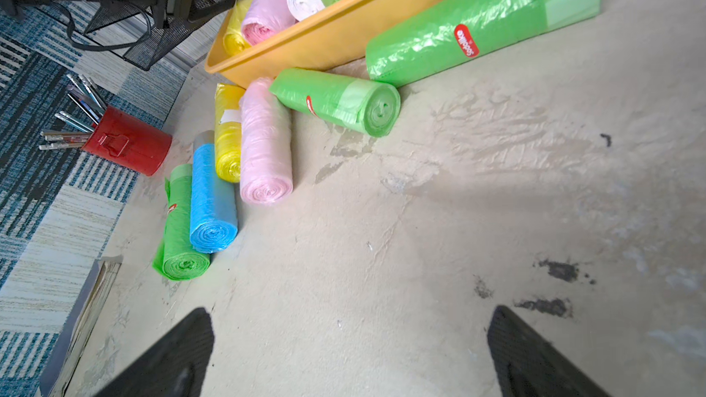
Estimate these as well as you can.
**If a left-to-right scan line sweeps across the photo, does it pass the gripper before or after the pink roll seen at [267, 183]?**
after

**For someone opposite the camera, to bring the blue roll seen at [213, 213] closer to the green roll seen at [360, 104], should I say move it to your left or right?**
left

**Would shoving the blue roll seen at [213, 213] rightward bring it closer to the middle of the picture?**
yes

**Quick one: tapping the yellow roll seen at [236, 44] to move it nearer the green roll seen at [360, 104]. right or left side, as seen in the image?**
left

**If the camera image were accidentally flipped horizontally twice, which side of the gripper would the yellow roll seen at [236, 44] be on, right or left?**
left

